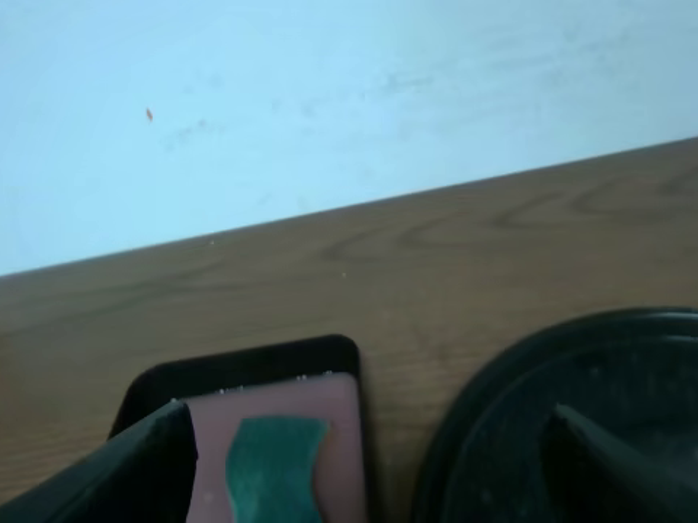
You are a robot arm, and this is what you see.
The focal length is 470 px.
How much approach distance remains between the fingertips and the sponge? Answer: ~163 mm.
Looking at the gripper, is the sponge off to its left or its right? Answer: Left.
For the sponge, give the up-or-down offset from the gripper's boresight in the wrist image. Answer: 181 mm down.
